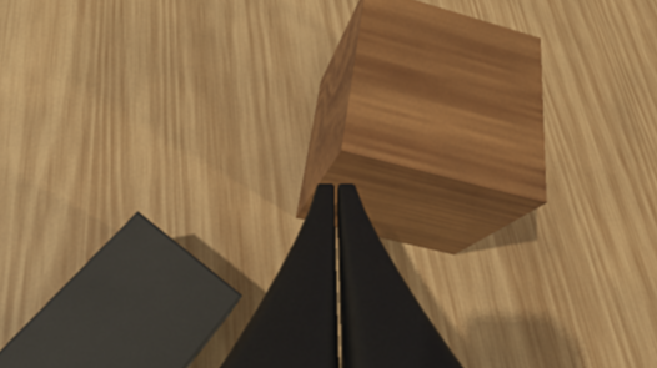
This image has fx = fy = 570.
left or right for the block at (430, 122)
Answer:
Right.
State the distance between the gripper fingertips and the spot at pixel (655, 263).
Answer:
16.4cm.
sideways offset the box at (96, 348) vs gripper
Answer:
5.8cm to the left.
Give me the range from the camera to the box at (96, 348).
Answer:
14.1cm.
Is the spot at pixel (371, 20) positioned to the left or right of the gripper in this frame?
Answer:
Right.
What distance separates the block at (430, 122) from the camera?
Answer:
16.4cm.
